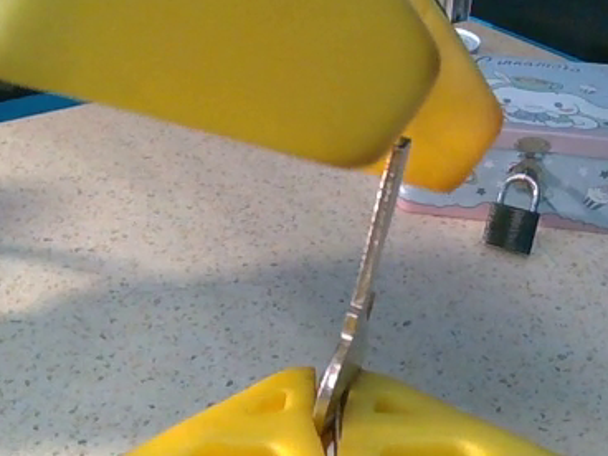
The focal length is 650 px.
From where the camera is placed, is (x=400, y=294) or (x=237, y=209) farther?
(x=237, y=209)

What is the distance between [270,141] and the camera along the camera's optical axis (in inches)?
2.25

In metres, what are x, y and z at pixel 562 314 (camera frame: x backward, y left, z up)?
(-0.379, -0.152, -0.050)

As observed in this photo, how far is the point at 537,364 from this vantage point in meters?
0.349

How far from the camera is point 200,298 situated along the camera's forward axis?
0.397 meters

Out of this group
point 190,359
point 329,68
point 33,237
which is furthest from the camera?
point 33,237

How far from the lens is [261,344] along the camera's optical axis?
0.366 m

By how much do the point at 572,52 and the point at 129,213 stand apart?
1.819 feet

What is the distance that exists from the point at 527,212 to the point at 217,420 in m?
0.372

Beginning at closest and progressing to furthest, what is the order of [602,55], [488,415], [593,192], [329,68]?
[329,68], [488,415], [593,192], [602,55]

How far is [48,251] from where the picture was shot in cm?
43.6

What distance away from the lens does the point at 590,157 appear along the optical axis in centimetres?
40.9

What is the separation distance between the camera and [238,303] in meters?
0.392

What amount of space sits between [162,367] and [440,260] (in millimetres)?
185

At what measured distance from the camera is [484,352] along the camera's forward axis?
357mm

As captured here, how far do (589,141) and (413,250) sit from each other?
132 mm

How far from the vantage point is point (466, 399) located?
13.10 inches

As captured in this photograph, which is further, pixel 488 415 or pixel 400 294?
pixel 400 294

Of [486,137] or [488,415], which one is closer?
[486,137]

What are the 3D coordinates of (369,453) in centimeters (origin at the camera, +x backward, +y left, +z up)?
(-7.1, -0.7, -2.4)

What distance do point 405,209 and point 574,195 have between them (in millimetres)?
115

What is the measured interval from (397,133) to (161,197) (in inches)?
17.38

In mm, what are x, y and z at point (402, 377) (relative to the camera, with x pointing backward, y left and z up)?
(-344, -52, -77)
